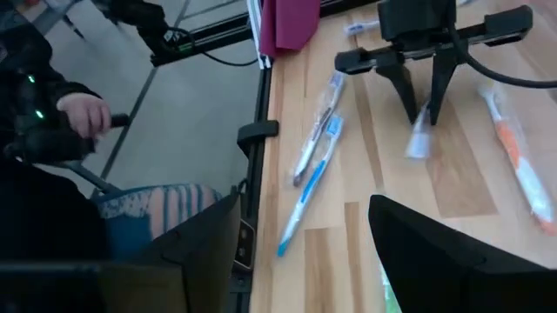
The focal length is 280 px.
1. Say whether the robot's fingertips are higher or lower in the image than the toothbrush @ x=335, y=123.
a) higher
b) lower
b)
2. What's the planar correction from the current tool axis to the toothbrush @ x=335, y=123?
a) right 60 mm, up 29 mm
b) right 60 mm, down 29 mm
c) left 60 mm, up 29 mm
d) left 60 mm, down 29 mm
b)
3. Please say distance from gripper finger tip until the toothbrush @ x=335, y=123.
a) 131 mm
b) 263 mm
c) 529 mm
b)
